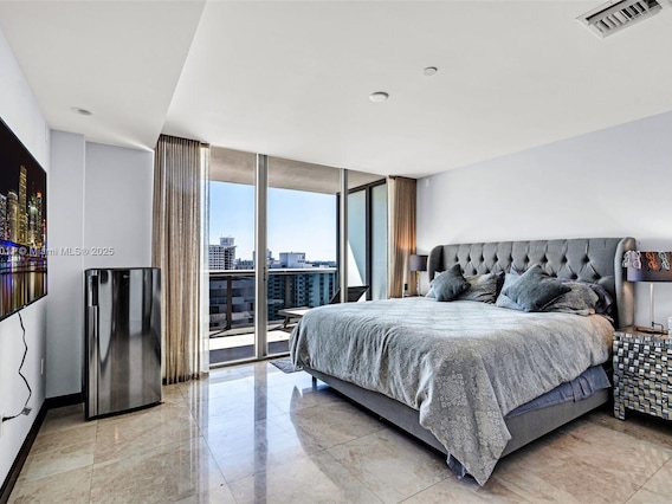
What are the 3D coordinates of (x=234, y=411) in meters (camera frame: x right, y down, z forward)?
(-0.82, 1.29, 3.01)

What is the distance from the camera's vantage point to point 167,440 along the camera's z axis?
255 centimetres

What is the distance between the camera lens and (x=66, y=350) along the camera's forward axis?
322 cm

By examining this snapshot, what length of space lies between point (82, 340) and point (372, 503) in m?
2.83

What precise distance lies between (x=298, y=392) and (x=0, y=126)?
9.14 ft

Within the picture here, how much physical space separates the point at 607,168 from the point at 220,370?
4.43 m

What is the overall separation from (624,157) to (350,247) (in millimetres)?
3372

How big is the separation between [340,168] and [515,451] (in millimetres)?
3889

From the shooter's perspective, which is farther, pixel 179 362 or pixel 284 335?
pixel 284 335

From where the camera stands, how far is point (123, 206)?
3588mm

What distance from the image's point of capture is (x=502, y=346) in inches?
86.5

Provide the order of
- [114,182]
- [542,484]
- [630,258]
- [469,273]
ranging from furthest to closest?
[469,273], [114,182], [630,258], [542,484]

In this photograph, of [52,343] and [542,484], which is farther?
[52,343]

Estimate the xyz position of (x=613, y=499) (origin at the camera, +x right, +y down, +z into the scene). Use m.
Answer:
(1.41, 1.26, 1.86)

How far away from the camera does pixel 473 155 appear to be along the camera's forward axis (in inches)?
175

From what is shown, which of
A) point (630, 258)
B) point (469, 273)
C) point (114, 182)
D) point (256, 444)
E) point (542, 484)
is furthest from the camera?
point (469, 273)

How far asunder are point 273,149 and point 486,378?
3254 millimetres

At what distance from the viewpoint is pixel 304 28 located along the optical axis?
2.04m

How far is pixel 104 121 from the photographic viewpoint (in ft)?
9.60

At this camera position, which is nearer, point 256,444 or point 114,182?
point 256,444

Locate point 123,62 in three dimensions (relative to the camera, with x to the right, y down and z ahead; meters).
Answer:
(-1.19, -1.06, 2.08)

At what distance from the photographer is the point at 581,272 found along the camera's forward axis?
3545mm

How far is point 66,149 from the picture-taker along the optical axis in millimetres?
3183
